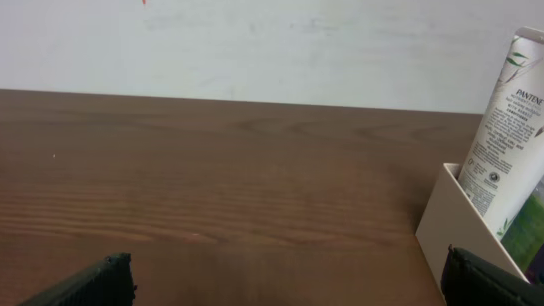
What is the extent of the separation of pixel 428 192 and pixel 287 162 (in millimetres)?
186

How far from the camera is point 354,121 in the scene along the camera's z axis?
0.568 m

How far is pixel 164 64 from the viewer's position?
584 mm

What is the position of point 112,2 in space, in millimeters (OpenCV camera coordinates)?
(-259, -245, 532)

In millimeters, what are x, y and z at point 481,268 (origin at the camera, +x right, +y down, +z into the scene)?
(51, 28, 77)

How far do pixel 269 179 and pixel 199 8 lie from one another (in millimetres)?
319

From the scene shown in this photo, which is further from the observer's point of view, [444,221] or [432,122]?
[432,122]

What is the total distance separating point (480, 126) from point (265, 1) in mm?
394

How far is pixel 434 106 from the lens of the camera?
62.3cm

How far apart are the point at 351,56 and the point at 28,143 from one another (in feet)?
1.699

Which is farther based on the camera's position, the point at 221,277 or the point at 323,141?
the point at 323,141

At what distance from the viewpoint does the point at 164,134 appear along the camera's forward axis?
49.4 centimetres

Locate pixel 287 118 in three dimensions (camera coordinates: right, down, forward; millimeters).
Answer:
(27, -60, 565)

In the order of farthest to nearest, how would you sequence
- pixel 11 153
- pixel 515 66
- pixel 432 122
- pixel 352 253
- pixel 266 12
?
pixel 432 122, pixel 266 12, pixel 11 153, pixel 352 253, pixel 515 66

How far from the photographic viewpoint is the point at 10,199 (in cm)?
35.8

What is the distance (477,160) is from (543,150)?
46 mm

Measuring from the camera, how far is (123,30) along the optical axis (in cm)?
55.4

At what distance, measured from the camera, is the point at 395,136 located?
1.743ft

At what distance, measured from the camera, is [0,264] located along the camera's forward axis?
287 millimetres

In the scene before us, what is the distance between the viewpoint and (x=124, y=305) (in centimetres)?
9.1

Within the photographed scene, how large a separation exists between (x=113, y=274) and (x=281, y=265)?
0.756ft

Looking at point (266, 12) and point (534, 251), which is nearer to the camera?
point (534, 251)

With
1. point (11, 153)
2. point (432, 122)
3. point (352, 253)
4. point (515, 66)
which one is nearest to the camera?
point (515, 66)
